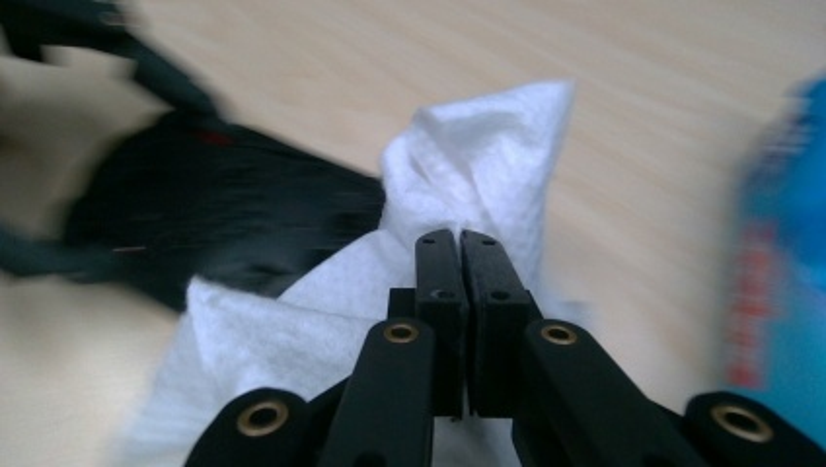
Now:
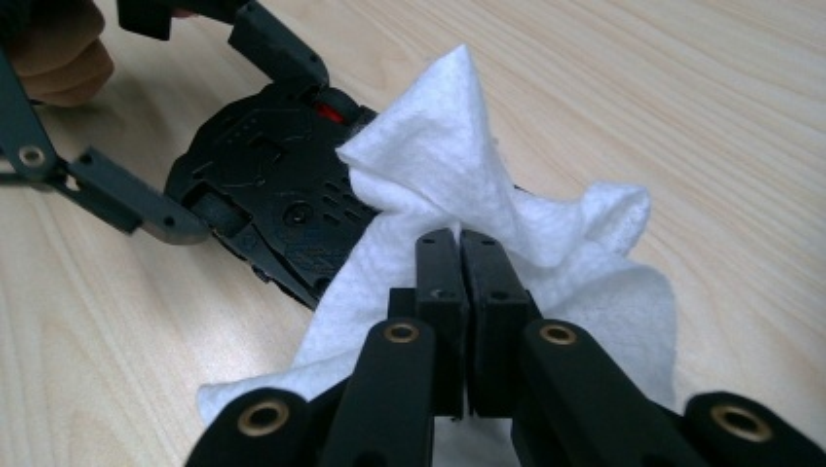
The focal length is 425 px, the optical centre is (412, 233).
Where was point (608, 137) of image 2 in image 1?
hidden
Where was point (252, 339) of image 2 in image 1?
[159, 354]
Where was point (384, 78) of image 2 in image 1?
[299, 96]
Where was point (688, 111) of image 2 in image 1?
[577, 119]
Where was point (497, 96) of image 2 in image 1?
[407, 110]
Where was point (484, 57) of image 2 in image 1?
[394, 75]
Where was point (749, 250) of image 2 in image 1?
[629, 237]
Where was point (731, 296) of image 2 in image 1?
[615, 278]
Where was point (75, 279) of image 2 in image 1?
out of view
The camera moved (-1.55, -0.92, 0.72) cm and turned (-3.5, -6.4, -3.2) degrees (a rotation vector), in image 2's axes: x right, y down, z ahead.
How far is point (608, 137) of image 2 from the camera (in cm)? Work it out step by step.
In image 1: hidden, so can't triangulate
Depth by eye: about 18.2 cm
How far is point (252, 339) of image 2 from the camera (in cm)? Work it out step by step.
In image 1: (159, 354)
Lens distortion: small
Corrected for the turn = (159, 354) rotated by (3.5, 6.4, 3.2) degrees = (217, 308)
Shift in x = 217 - 252 = -35 px
Pixels from centre = 217 - 412 = -195 px
Depth = (focal length * move right - pixels from centre * move ahead) / shift = (425 * (-1.55) - (-195) * 0.72) / (-35) = (-658.75 - (-140.4)) / (-35) = -518.35 / (-35) = 14.8 cm
